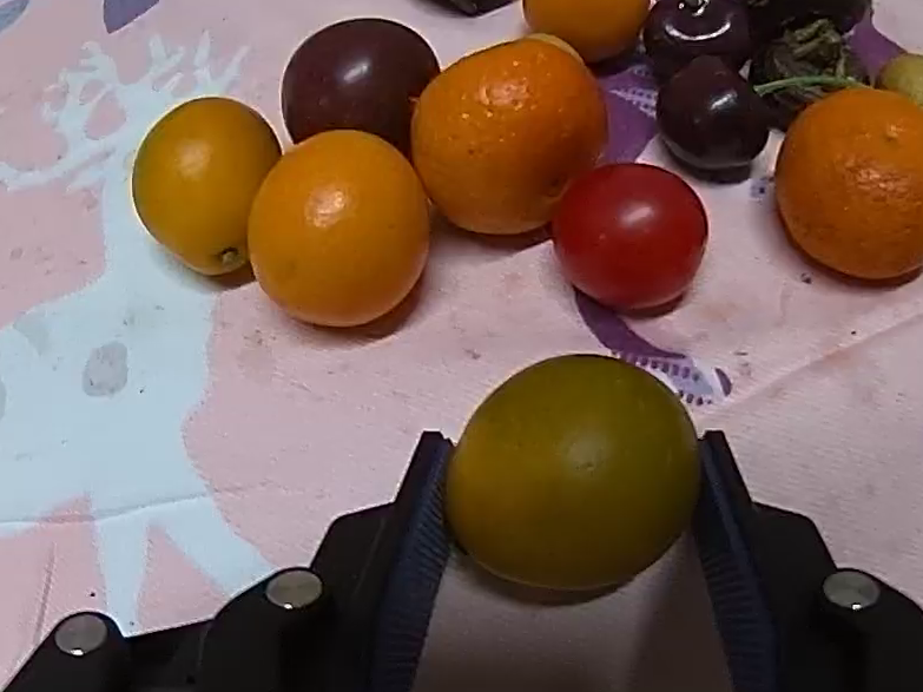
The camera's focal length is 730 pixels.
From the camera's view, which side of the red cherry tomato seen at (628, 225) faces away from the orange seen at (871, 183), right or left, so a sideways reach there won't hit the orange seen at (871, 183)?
Left
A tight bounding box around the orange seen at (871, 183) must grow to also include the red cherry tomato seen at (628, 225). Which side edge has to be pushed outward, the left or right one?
Left
